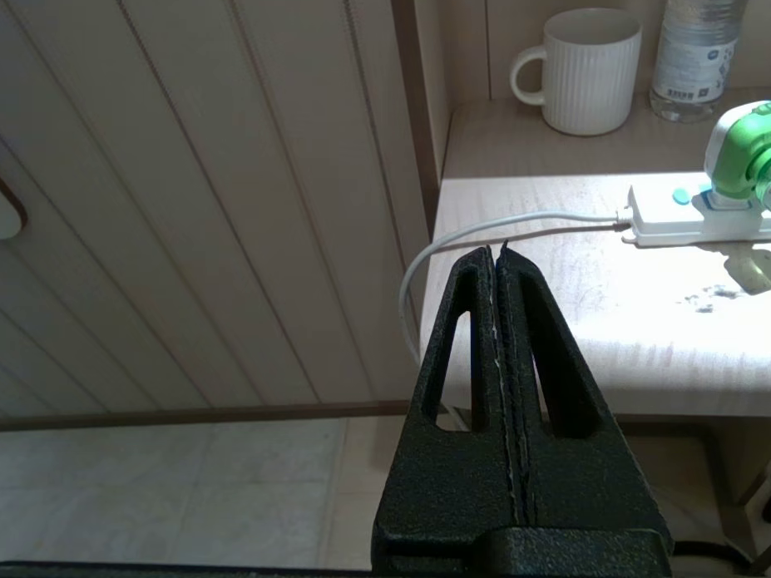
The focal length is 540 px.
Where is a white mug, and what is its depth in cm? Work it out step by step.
Location: (590, 48)
Edges: (515, 59), (635, 78)
Size in pixels = sqrt((635 - 515)^2 + (78 - 59)^2) = 121 px
Physical size ≈ 11.7 cm
Depth = focal length * physical size / size in pixels = 540 * 11.7 / 121 = 52.2 cm
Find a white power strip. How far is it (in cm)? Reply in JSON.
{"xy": [679, 217], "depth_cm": 41.5}
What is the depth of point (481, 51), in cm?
59.4
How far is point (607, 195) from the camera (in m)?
0.482
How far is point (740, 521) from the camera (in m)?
1.001
